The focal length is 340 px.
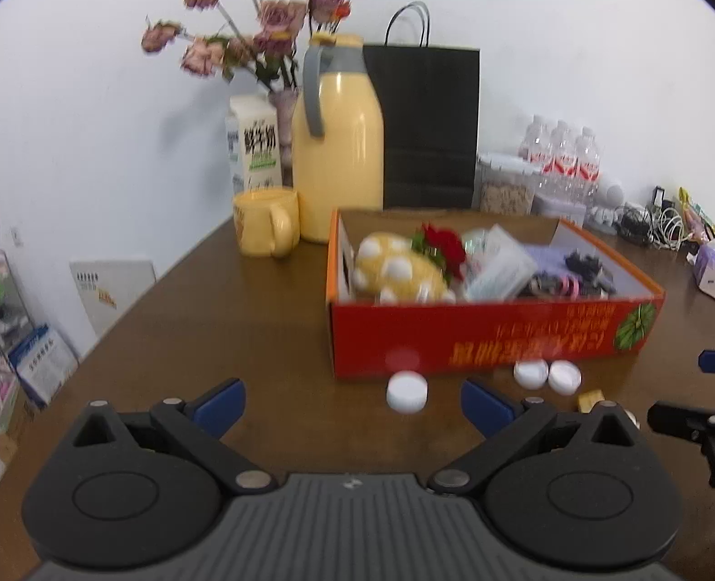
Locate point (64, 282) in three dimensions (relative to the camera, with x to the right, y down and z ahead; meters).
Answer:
(-1.089, -0.037, 0.907)

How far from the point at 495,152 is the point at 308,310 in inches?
21.63

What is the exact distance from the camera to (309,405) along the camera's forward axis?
0.23 m

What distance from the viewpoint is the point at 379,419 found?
222mm

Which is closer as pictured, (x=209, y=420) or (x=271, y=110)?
(x=209, y=420)

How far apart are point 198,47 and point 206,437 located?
54.4cm

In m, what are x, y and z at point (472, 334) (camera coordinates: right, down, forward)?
(0.082, 0.031, 0.231)

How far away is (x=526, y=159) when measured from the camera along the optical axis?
0.59m

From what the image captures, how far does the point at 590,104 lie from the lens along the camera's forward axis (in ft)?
1.77

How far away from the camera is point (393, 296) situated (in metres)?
0.28

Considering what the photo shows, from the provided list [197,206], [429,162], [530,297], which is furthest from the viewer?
[197,206]

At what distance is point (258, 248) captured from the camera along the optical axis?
45.4 cm

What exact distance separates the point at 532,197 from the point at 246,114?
516 mm

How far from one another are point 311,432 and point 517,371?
166 millimetres

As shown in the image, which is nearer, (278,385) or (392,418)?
(392,418)

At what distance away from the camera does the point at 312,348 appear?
11.43 inches

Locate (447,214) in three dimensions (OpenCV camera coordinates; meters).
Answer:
(0.115, -0.097, 0.414)

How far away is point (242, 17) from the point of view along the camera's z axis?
1.714ft

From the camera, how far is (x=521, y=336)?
0.772 ft

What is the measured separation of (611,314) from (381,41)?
2.038 feet

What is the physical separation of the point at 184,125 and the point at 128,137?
0.627 ft

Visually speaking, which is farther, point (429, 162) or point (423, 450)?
point (429, 162)

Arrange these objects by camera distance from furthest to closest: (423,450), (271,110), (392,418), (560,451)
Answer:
(271,110) > (392,418) > (423,450) > (560,451)
